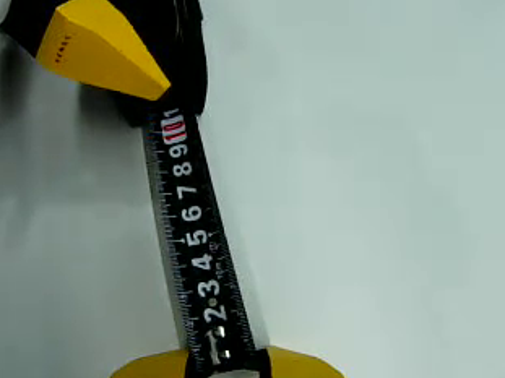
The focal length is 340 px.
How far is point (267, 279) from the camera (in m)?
0.136
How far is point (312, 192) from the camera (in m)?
0.150
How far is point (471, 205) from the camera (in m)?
0.147
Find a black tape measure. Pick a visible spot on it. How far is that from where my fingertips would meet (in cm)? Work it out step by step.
Where the fingertips would meet: at (237, 335), depth ~ 12.5 cm
Black tape measure: at (197, 257), depth ~ 12.0 cm
Forward = object depth - fingertip depth = 12.0 - 12.5 = -0.5 cm
Right of the fingertips ~ -1.5 cm
Down from the fingertips ~ -3.4 cm
Straight-line distance = sqrt(forward**2 + right**2 + down**2) = sqrt((-0.5)**2 + (-1.5)**2 + (-3.4)**2) = 3.7 cm
